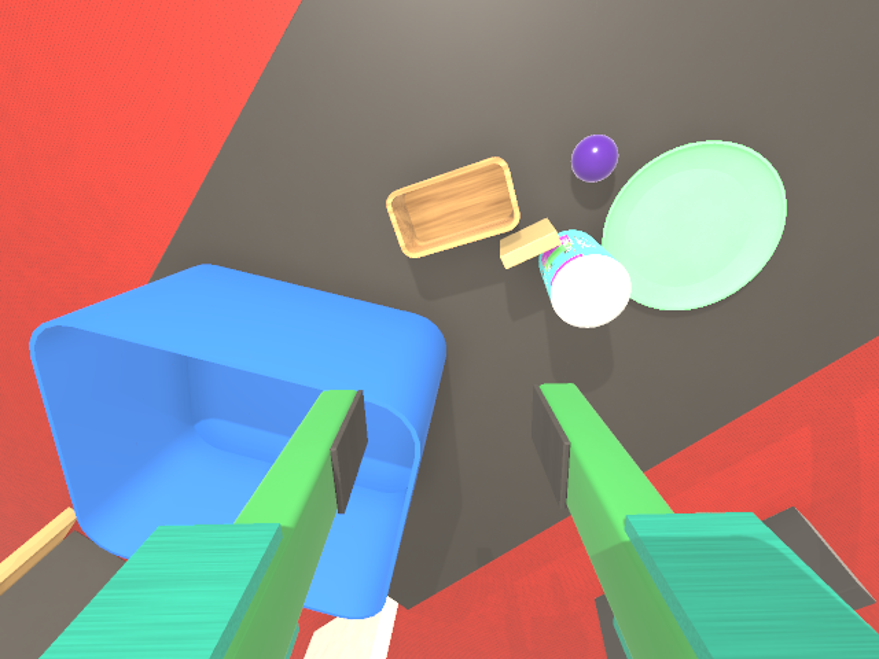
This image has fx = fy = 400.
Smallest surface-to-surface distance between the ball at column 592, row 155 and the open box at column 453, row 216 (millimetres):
59
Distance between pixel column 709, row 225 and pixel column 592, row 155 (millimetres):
155
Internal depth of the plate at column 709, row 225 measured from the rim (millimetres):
9
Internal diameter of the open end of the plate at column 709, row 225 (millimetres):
166
